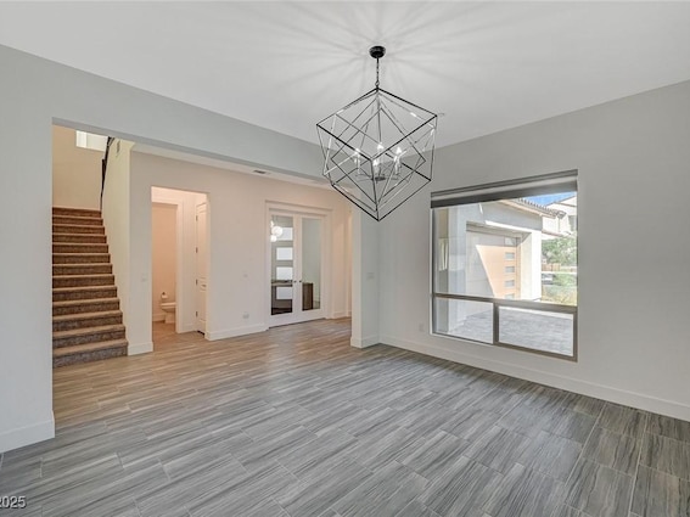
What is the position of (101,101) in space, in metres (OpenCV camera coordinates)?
(-2.01, -1.30, 2.69)

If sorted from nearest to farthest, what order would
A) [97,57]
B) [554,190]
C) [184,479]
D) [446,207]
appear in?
[184,479], [97,57], [554,190], [446,207]

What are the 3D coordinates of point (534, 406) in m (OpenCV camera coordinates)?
(1.77, 1.38, 3.01)

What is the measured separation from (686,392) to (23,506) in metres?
4.76

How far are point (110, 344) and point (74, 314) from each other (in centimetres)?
91

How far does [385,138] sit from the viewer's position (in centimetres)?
408

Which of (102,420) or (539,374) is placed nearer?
(102,420)

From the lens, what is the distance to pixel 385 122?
357 cm

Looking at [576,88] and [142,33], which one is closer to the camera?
[142,33]

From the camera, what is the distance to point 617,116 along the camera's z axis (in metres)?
3.03

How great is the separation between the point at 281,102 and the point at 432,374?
3.37m

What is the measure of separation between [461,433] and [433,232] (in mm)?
2708

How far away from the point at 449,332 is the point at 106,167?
7185 millimetres

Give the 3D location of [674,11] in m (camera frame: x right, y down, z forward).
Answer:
(1.97, -1.47, 1.92)

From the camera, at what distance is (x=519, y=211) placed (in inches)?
151

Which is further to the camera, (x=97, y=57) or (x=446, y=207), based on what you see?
(x=446, y=207)

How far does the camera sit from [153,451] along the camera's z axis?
7.65 ft

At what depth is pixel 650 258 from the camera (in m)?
2.88

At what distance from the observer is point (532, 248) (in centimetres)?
373

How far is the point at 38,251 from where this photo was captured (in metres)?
2.47

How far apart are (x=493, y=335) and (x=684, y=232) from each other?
2.00 m

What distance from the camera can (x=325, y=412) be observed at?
9.49 feet

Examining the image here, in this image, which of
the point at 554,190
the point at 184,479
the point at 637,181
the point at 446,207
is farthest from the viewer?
the point at 446,207
